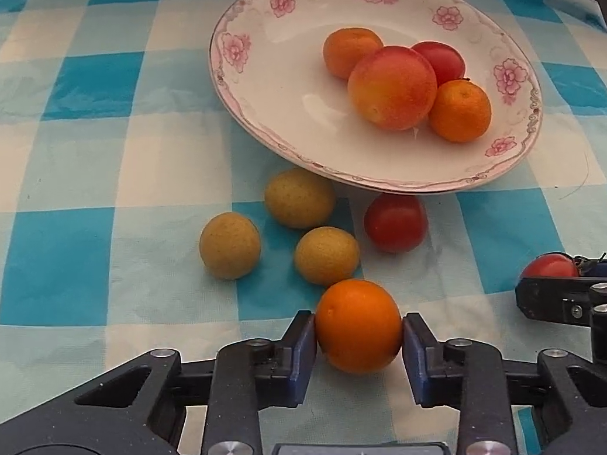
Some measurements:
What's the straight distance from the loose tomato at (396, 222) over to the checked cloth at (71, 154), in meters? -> 0.167m.
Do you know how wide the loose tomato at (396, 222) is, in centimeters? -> 2.9cm.
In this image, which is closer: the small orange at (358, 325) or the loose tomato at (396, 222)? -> The small orange.
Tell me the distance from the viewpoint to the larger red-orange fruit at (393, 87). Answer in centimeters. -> 20.1cm.
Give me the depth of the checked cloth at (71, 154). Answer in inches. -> 7.3in.
